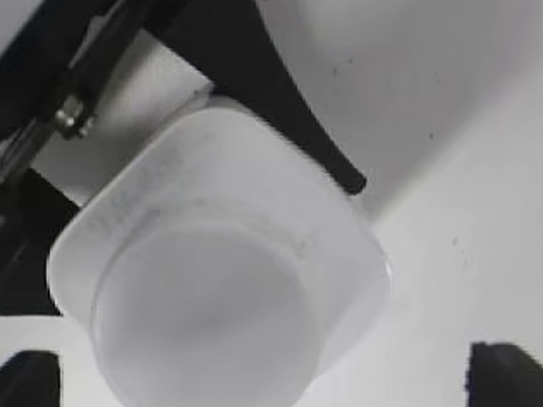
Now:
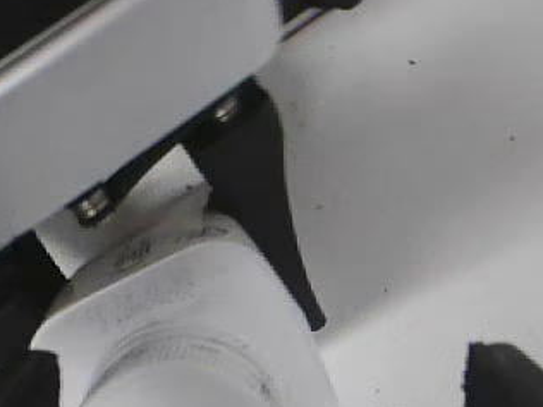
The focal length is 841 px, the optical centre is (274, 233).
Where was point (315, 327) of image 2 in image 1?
[353, 190]
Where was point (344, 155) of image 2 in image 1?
[342, 9]
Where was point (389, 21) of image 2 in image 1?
out of view
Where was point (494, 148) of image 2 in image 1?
out of view
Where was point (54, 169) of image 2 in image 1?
out of view
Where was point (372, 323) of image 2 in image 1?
[424, 177]
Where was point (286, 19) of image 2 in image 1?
out of view
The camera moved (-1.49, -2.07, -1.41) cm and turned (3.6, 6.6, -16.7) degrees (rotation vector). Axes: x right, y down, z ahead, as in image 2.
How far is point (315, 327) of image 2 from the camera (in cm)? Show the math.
In image 1: (353, 190)
Lens distortion: small
With the camera's turn undone = (353, 190) rotated by (-3.6, -6.6, 16.7) degrees = (259, 253)
Shift in y = 253 − 327 = -74 px
Pixels from centre = 253 − 233 = 20 px
Depth = (focal length × move down − pixels from centre × move ahead) / shift = (841 × (-2.07) − 20 × (-1.41)) / (-74) = (-1740.87 − (-28.2)) / (-74) = -1712.67 / (-74) = 23.1 cm
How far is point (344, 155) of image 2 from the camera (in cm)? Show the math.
In image 1: (342, 9)
Lens distortion: small
With the camera's turn undone = (342, 9) rotated by (-3.6, -6.6, 16.7) degrees = (299, 80)
Shift in y = 80 − 155 = -75 px
Pixels from centre = 80 − 233 = -153 px
Depth = (focal length × move down − pixels from centre × move ahead) / shift = (841 × (-2.07) − (-153) × (-1.41)) / (-75) = (-1740.87 − 215.73) / (-75) = -1956.6 / (-75) = 26.1 cm
